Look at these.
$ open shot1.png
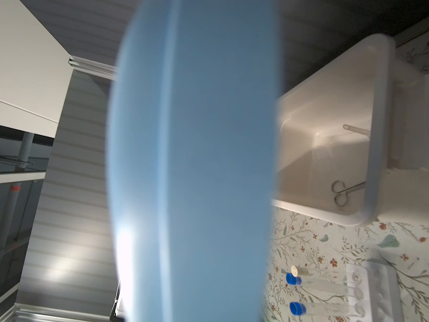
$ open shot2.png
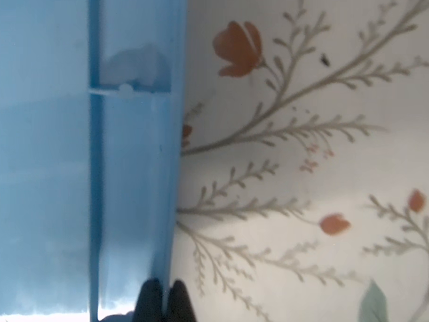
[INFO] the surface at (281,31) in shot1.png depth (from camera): 0.461 metres
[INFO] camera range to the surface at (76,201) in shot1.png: 0.729 metres
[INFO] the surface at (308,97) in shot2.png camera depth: 0.104 metres
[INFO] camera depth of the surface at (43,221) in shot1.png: 0.694 metres
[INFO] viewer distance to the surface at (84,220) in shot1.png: 0.736 metres
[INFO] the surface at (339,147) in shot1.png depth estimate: 0.480 metres
